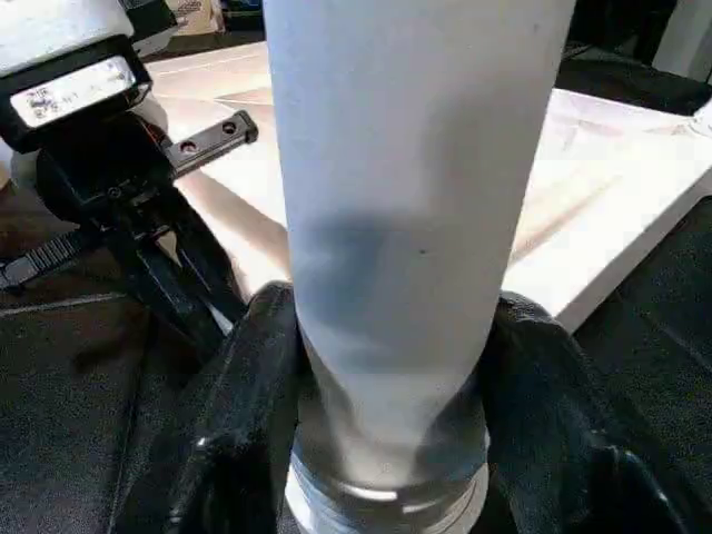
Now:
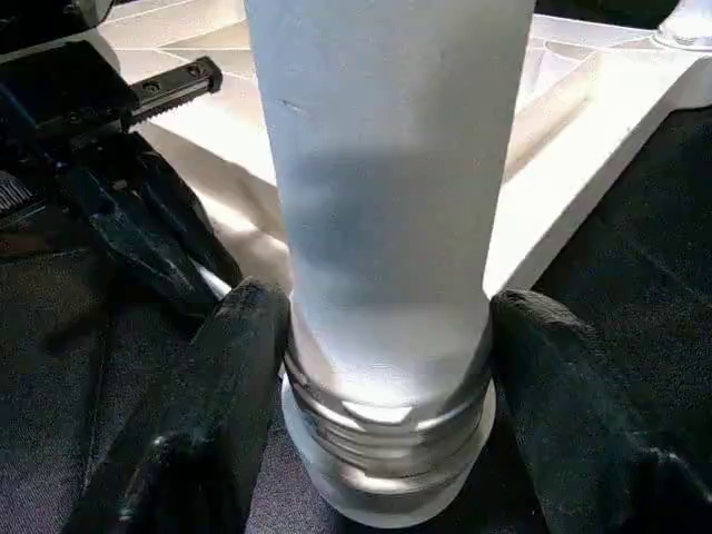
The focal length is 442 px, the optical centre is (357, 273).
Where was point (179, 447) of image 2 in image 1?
on the gripper
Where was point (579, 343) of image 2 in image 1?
on the gripper
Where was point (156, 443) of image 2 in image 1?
on the gripper
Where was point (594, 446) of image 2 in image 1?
on the gripper
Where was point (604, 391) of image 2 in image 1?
on the gripper
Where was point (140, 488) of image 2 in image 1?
on the gripper
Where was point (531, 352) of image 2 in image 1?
on the gripper
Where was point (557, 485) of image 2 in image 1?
on the gripper
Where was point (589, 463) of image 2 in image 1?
on the gripper
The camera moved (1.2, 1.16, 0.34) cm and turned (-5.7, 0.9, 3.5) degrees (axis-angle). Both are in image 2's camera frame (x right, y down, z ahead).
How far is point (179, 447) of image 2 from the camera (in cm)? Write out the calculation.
In image 1: it moves with the camera, so can't triangulate
Depth by eye ~ 5.0 cm
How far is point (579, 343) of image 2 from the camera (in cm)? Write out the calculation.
In image 1: it moves with the camera, so can't triangulate
Depth by eye ~ 6.5 cm
